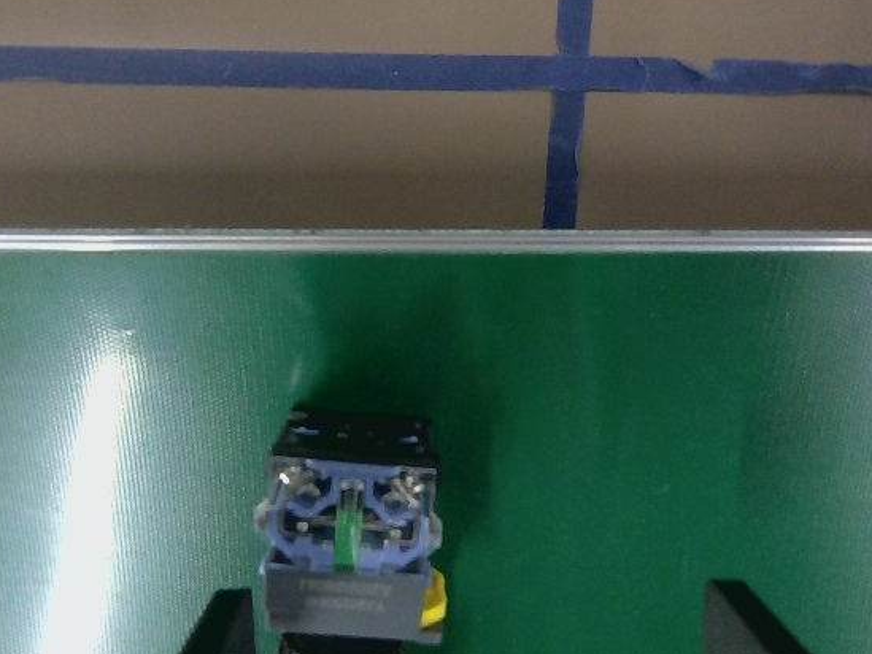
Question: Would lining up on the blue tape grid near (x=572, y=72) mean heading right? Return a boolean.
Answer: True

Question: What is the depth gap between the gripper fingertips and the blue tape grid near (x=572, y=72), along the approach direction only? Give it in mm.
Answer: 71 mm

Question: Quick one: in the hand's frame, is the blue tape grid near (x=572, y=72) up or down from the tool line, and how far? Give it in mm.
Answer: Up 127 mm

